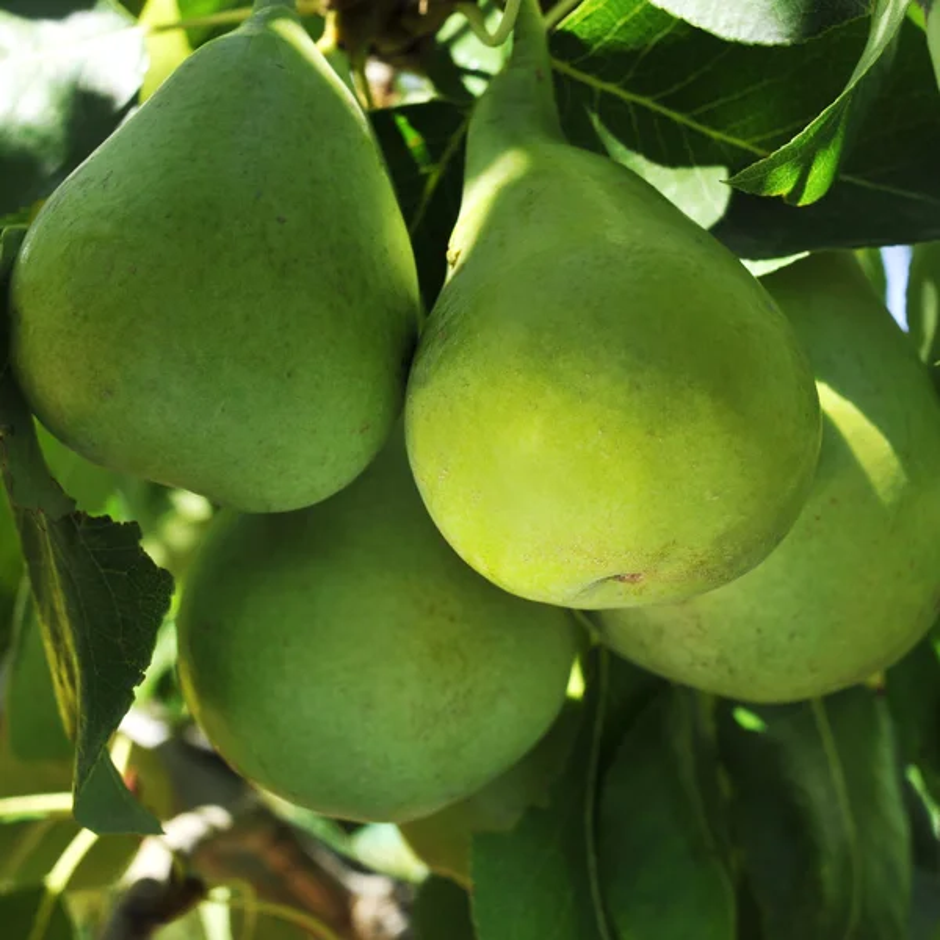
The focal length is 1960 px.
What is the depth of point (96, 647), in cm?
32.3
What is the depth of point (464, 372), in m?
0.296
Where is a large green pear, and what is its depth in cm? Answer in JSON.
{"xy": [364, 654], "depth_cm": 34.5}
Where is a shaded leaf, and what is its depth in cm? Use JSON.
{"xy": [665, 831], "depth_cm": 39.8}
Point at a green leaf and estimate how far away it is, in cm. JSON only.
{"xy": [821, 817], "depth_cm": 41.9}
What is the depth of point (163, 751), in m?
0.485
